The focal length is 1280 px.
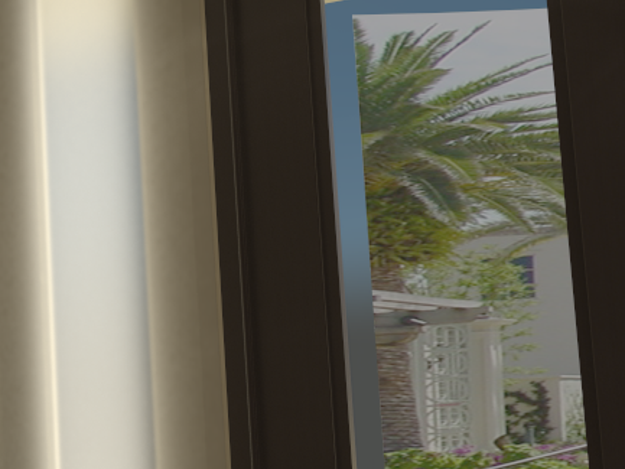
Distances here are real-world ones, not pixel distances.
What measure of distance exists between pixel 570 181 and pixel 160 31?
0.97 m

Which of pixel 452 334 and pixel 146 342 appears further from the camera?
pixel 146 342

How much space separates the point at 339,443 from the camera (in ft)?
8.72

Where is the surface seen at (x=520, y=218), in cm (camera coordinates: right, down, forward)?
(41, -3, 254)

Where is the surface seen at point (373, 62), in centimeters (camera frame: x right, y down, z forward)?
(13, -36, 269)

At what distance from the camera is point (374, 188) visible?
8.78 feet

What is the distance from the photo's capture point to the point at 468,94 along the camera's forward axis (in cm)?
260

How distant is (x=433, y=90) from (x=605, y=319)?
59 centimetres

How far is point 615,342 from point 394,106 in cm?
66

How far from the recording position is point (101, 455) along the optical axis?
284 centimetres

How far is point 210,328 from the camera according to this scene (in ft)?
8.98

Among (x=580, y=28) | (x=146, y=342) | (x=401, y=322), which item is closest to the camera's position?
(x=580, y=28)

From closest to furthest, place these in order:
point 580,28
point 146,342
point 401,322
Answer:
point 580,28 → point 401,322 → point 146,342

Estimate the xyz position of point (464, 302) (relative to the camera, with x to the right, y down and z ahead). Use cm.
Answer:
(30, 14, 258)

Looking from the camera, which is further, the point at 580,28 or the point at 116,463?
the point at 116,463

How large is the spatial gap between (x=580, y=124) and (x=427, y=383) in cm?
60

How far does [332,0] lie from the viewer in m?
2.74

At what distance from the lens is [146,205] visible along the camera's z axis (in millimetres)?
2822

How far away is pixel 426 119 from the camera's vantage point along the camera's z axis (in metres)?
2.63

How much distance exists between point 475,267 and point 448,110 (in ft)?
1.07

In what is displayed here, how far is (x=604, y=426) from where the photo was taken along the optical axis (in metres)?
2.42

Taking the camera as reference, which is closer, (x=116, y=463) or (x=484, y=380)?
(x=484, y=380)

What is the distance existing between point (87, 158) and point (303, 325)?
65 cm
